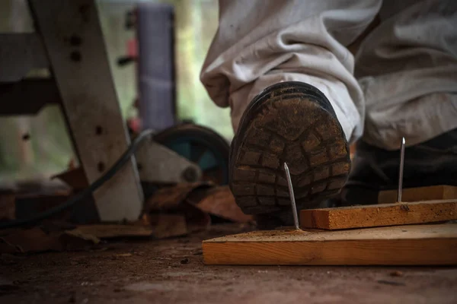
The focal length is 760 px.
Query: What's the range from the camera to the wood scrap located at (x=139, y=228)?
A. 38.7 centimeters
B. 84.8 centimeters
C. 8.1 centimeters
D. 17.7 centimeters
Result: B.
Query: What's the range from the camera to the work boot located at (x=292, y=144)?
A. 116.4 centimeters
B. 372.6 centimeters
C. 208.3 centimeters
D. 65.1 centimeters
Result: D.
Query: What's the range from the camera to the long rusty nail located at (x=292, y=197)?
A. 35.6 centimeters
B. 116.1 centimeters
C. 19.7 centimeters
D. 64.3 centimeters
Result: D.
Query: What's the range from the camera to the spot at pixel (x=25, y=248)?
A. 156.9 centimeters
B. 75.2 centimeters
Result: B.
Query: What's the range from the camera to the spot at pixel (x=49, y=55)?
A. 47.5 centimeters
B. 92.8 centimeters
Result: B.
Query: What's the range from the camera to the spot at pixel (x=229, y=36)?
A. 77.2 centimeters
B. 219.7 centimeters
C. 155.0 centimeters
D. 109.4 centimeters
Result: A.
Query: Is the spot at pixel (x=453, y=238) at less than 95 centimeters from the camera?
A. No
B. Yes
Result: B.
